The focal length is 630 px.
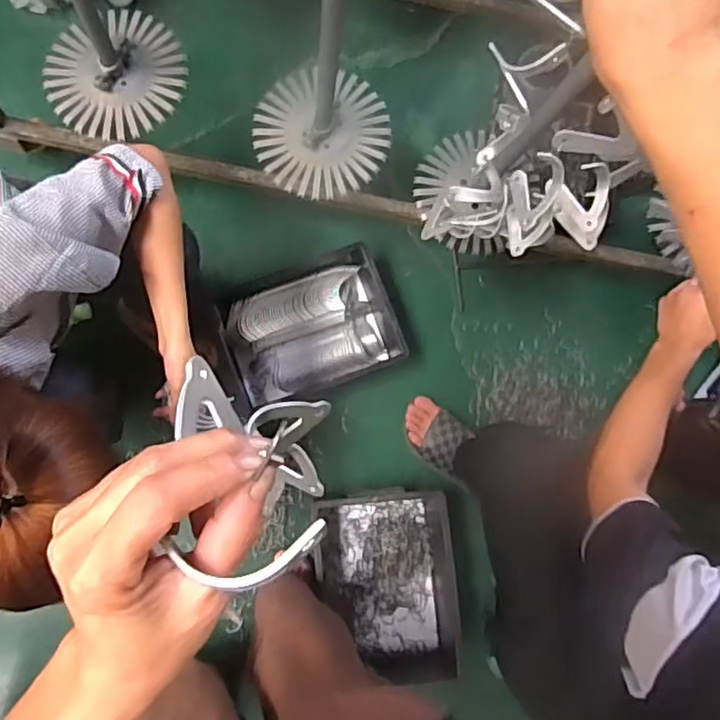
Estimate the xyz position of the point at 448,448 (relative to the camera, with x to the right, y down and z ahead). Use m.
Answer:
(0.171, 0.175, 1.291)

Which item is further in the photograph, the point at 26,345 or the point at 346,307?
the point at 346,307

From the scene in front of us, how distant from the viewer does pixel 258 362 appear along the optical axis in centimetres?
129.3

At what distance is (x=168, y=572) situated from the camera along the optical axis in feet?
0.777

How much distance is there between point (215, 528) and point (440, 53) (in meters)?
1.390

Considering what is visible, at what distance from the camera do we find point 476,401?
137.8 centimetres

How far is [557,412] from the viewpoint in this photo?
4.513 feet

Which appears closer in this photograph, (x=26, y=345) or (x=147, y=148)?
(x=26, y=345)

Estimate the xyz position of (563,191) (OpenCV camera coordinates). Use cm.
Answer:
(22.5, -19.1, 72.6)

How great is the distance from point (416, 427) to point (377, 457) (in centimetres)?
10.6

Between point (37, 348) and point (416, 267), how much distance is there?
85.4cm

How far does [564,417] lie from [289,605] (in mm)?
723

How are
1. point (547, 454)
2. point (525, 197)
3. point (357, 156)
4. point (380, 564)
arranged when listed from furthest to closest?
point (380, 564) > point (357, 156) > point (547, 454) > point (525, 197)

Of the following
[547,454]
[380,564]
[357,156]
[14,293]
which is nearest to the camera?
[14,293]

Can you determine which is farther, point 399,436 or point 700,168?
point 399,436

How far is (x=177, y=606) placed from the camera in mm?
233

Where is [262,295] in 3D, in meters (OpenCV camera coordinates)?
(-0.199, -0.130, 1.237)

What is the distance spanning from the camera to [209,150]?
1306 millimetres

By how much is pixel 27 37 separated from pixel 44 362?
40.67 inches

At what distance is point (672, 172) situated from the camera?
31.5 cm

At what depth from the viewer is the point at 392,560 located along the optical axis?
1.280 metres

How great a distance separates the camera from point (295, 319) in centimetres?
126.8

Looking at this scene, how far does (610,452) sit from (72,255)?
726 mm
